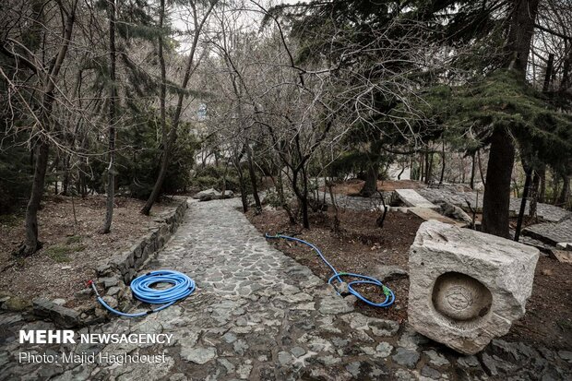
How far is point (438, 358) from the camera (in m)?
2.744
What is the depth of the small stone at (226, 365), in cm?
272.3
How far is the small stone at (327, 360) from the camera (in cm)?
276.2
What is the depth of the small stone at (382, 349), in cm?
289.3
